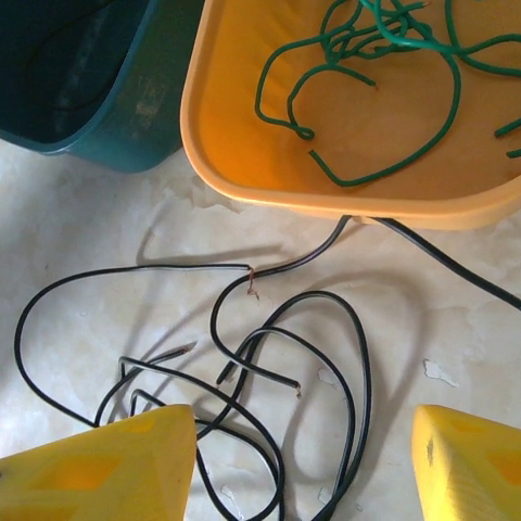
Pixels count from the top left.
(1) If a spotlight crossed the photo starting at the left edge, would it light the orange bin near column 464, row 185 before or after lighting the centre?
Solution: after
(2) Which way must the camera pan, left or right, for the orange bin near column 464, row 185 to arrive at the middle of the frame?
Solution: right
